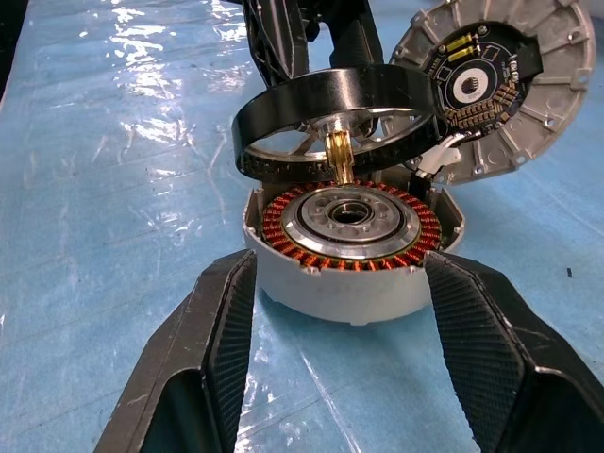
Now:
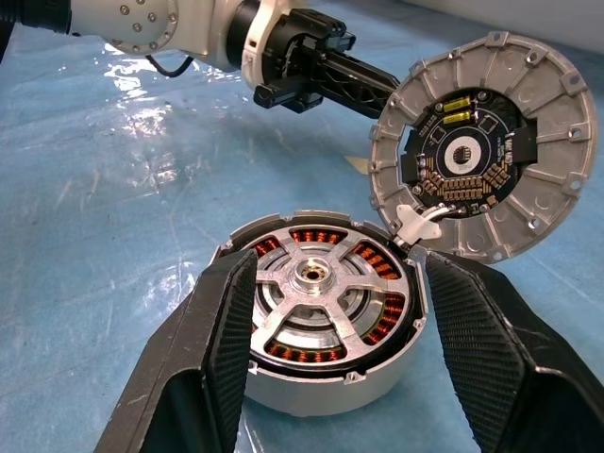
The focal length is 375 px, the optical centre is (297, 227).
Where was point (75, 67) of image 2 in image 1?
[97, 32]
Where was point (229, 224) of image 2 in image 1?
hidden
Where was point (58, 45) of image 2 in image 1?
[78, 11]
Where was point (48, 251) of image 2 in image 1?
[91, 199]
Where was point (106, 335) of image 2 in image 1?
[156, 274]
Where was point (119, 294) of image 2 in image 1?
[165, 239]
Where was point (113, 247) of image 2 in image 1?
[155, 197]
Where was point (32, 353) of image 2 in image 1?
[87, 289]
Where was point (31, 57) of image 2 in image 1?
[51, 22]
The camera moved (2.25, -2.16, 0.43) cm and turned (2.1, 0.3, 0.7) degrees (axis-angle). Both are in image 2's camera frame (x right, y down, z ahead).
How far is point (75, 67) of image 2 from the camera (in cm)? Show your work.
Match in image 1: (97, 32)
Lens distortion: small
Corrected for the turn = (97, 32) rotated by (-2.1, -0.3, -0.7) degrees = (96, 51)
Disparity in x = 96 − 75 = 21 px
Pixels from centre = 96 − 297 = -201 px
Depth = (focal length × move right − pixels from centre × move ahead) / disparity = (375 × 2.25 − (-201) × 0.43) / 21 = (843.75 − (-86.43)) / 21 = 930.18 / 21 = 44.3 cm
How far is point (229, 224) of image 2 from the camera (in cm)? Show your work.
Match in image 1: hidden, so can't triangulate
Depth ≈ 24.5 cm
